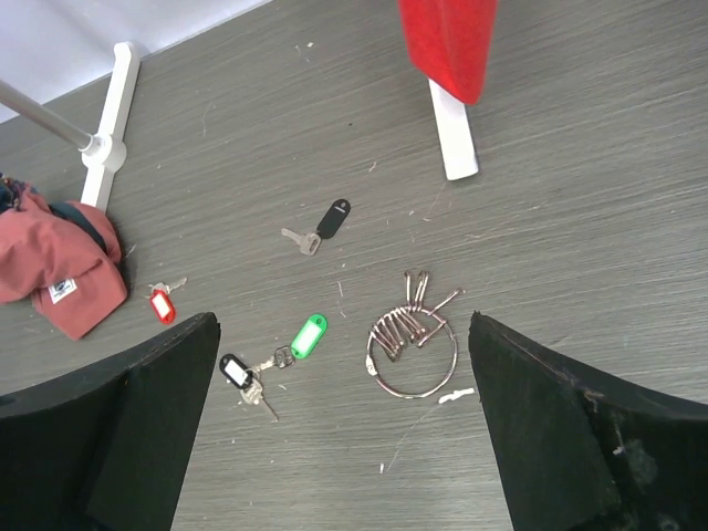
If a robot asked for the leftmost of the green-tagged key at [310, 335] and the red-tagged key at [163, 304] picked the green-tagged key at [310, 335], did it make a mistake?

yes

If a push sent the green-tagged key at [310, 335] sliding away from the red-tagged key at [163, 304], which direction would it head from the camera's viewpoint, right or left?

right

With the camera's leftward direction counted as positive, is the sideways correction the gripper needs to line up with the black-tagged key at [235, 370] negative or positive?

positive

